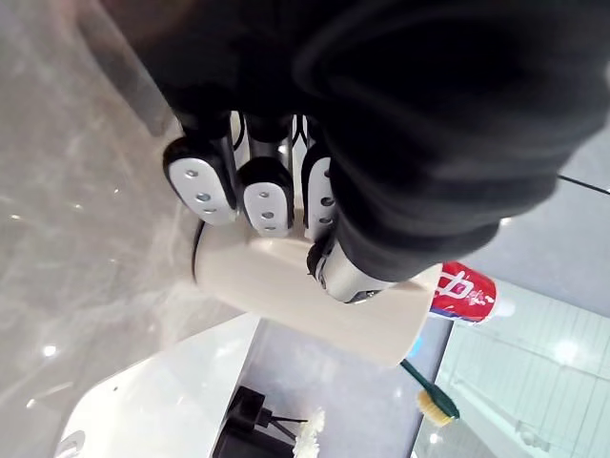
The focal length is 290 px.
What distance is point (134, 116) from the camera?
0.363 ft

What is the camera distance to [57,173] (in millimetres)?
91

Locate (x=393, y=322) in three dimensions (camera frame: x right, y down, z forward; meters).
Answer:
(0.041, 0.043, 0.149)

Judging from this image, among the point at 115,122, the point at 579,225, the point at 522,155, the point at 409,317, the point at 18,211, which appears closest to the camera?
the point at 522,155

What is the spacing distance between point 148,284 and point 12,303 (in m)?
0.045

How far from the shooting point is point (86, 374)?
0.098 meters

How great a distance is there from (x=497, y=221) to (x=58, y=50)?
0.407 feet

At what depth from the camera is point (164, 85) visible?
0.069 meters

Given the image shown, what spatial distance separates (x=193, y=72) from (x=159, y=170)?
0.074 meters

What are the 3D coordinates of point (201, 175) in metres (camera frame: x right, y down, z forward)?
(-0.037, -0.021, 0.096)

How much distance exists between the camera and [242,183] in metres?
0.101

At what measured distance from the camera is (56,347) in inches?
3.31

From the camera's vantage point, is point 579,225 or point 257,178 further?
point 579,225

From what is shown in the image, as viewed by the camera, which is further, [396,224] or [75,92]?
[75,92]

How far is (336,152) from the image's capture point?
0.065 m

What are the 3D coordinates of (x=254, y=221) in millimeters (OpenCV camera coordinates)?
(-25, -7, 120)

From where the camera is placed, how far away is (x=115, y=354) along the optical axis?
0.365ft

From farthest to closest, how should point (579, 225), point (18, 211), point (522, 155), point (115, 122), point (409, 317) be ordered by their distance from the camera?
point (579, 225), point (409, 317), point (115, 122), point (18, 211), point (522, 155)

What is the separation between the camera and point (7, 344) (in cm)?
7.4

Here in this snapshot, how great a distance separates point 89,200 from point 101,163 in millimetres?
14

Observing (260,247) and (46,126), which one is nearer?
(46,126)

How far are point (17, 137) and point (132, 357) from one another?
9.2 centimetres

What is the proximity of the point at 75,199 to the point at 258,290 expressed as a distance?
0.088m
